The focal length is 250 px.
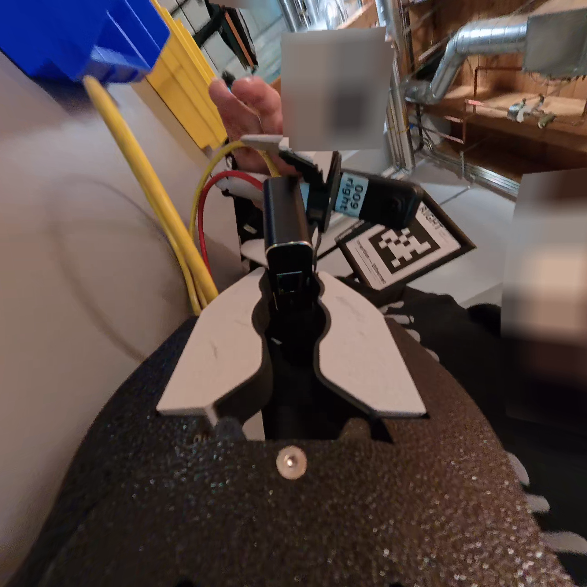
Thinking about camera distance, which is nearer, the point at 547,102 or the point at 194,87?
the point at 194,87

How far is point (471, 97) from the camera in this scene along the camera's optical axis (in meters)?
2.80

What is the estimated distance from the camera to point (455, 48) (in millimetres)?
2139

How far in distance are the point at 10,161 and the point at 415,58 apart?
4.61 metres

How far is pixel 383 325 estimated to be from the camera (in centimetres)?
8.9

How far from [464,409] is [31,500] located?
0.485 ft

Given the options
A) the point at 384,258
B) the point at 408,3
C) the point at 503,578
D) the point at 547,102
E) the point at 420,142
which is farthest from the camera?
the point at 420,142

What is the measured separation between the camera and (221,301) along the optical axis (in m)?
0.10

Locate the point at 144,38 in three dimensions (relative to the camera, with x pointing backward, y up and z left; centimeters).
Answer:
(-32.4, 33.6, 19.6)

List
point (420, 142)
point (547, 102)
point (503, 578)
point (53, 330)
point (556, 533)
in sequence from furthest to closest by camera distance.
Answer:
point (420, 142), point (547, 102), point (556, 533), point (53, 330), point (503, 578)

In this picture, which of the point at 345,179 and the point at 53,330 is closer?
the point at 53,330

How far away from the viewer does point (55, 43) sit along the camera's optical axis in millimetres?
188

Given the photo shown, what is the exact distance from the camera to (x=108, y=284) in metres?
0.17

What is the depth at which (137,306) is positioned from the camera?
0.581ft

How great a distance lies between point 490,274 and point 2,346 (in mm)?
3370

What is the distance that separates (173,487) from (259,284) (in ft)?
0.25

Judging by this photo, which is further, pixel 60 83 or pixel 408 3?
pixel 408 3

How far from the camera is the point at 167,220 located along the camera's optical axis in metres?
0.11

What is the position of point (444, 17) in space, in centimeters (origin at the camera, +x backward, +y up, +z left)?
(-283.3, 317.8, -173.9)

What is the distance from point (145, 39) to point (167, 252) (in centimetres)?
31.2

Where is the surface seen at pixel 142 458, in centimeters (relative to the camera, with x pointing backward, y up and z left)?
(-5.3, -3.5, 3.3)

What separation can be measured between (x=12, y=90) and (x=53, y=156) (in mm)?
56

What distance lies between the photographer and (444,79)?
2.44m

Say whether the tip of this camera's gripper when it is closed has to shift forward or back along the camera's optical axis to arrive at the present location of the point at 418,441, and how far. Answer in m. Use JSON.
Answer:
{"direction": "back", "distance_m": 0.087}

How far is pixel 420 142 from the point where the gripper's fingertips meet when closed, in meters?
4.70

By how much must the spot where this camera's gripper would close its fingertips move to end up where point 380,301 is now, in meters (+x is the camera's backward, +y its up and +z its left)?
(-0.324, -0.027, -0.166)

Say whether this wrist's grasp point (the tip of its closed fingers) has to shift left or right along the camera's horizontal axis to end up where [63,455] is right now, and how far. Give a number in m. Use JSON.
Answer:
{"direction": "left", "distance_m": 0.095}
